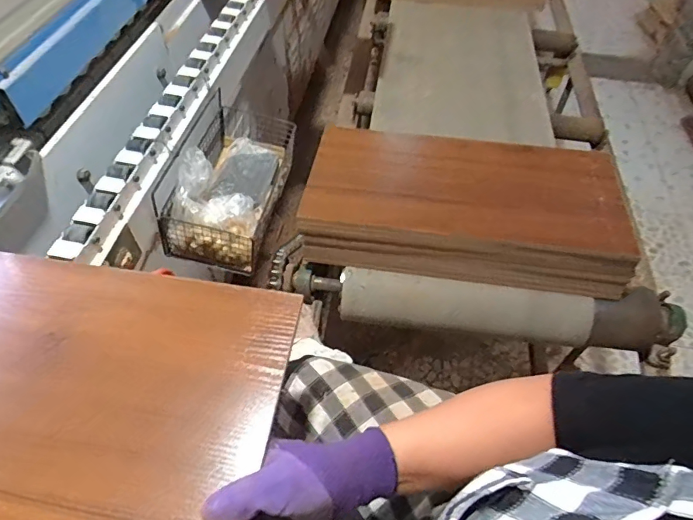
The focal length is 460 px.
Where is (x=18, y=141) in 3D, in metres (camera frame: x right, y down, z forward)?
(-0.416, -0.151, 0.581)

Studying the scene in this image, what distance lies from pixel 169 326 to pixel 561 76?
4.977 feet

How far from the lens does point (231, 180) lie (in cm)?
72.3

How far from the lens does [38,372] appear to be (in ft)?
1.265

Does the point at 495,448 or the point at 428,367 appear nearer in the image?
the point at 495,448

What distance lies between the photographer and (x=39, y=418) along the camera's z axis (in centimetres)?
36.3

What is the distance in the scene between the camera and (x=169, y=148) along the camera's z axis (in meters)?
0.632

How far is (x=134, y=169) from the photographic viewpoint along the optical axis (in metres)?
0.560

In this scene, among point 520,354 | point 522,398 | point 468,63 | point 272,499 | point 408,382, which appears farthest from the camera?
point 520,354

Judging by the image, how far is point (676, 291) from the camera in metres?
1.720

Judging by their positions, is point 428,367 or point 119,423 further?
point 428,367

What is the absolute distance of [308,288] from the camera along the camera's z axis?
78.7cm

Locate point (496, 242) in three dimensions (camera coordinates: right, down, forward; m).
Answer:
(0.227, -0.027, 0.691)

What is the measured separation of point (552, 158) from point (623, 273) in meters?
0.222

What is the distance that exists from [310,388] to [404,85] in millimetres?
801

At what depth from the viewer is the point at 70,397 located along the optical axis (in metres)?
0.373

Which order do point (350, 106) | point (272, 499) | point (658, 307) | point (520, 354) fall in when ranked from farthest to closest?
point (520, 354) > point (350, 106) > point (658, 307) > point (272, 499)

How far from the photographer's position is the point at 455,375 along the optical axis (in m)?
1.435

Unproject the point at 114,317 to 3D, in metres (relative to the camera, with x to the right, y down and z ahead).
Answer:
(-0.211, 0.052, 0.417)

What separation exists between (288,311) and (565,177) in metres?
0.564

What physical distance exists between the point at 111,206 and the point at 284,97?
1.378 meters

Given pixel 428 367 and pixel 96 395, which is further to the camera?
pixel 428 367

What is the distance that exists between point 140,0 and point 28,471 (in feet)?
2.375
